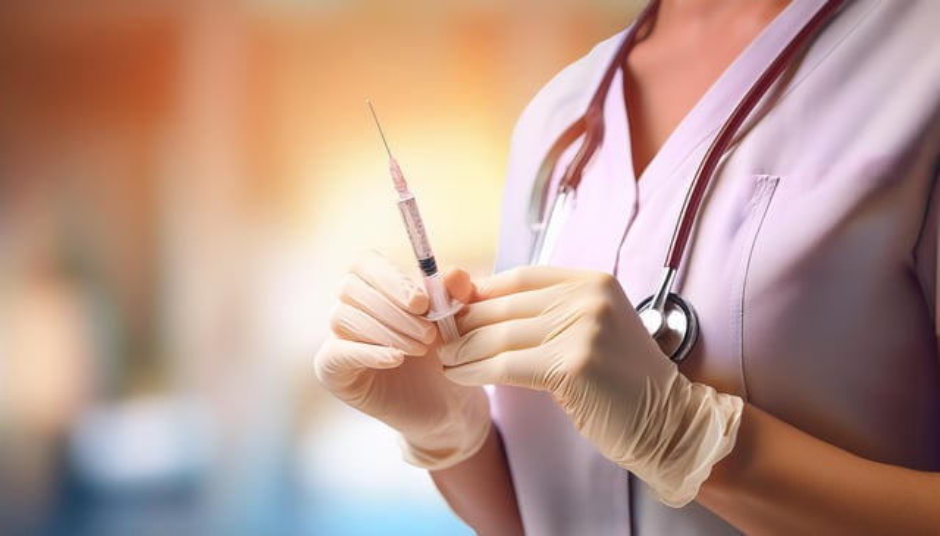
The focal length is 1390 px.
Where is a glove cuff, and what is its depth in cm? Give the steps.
Pixel: (692, 441)
Edge pixels: (663, 502), (716, 391)
Size in pixels = √((716 − 663)² + (502 − 391)²) = 123 px
True size ≈ 7.7 cm
Depth = focal length × true size / size in pixels = 1390 × 7.7 / 123 = 87.0 cm
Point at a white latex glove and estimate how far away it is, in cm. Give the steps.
Pixel: (597, 373)
Edge pixels: (476, 291), (720, 458)
Size in pixels = √((720 − 476)² + (458 − 291)²) = 296 px
True size ≈ 18.5 cm
Depth = focal length × true size / size in pixels = 1390 × 18.5 / 296 = 86.9 cm
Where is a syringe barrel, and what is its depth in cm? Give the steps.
Pixel: (417, 234)
Edge pixels: (403, 194), (431, 273)
Size in pixels = √((431 − 403)² + (273 − 194)²) = 84 px
True size ≈ 5.5 cm
Depth = focal length × true size / size in pixels = 1390 × 5.5 / 84 = 91.0 cm
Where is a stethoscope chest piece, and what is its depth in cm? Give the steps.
Pixel: (670, 325)
Edge pixels: (651, 295), (688, 356)
Size in pixels = √((688 − 651)² + (356 − 295)²) = 71 px
True size ≈ 4.6 cm
Depth = focal length × true size / size in pixels = 1390 × 4.6 / 71 = 90.1 cm
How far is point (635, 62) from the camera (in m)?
1.08
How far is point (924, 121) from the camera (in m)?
0.85
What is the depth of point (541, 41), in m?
1.25
